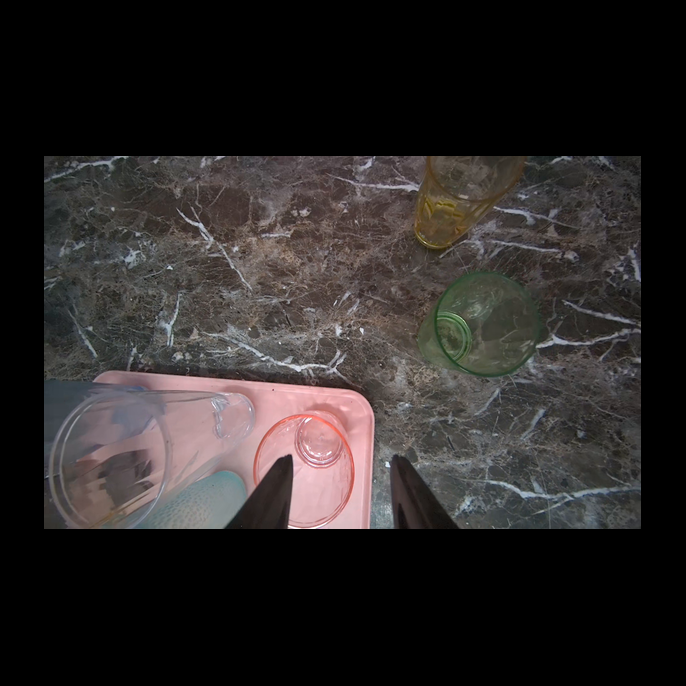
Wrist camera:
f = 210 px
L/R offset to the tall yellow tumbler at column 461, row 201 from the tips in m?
0.112 m to the right.

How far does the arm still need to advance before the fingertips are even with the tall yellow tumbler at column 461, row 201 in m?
About 0.161 m.

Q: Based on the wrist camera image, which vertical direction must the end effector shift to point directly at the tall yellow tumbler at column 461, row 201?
Up.

